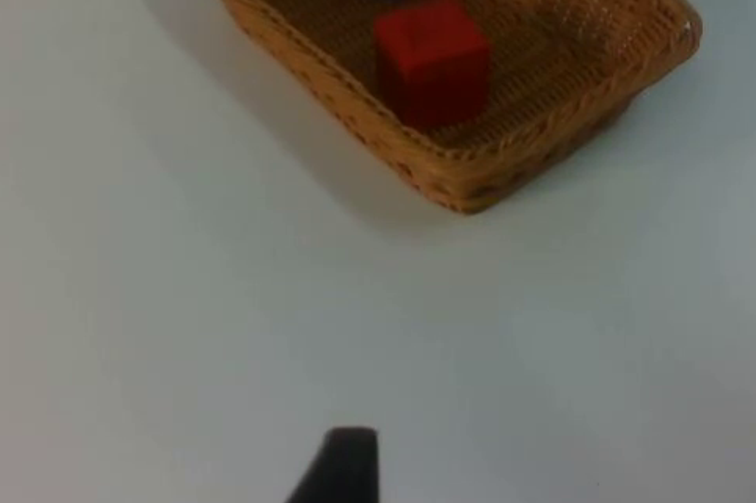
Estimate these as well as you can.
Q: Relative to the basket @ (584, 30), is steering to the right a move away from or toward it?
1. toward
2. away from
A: 1.
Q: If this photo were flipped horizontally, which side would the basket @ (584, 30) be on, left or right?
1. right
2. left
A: 2.
